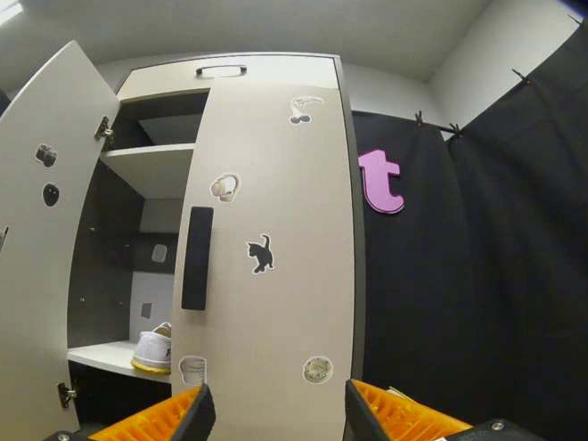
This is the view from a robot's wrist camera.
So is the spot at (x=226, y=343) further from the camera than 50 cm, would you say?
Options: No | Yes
No
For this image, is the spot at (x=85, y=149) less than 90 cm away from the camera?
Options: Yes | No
Yes
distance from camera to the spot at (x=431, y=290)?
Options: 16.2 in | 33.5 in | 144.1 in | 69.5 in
33.5 in
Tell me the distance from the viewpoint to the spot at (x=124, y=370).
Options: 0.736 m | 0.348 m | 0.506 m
0.348 m
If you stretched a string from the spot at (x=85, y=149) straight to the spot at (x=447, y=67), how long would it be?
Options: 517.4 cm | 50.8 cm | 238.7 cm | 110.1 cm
238.7 cm
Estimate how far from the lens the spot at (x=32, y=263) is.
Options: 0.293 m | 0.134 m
0.293 m
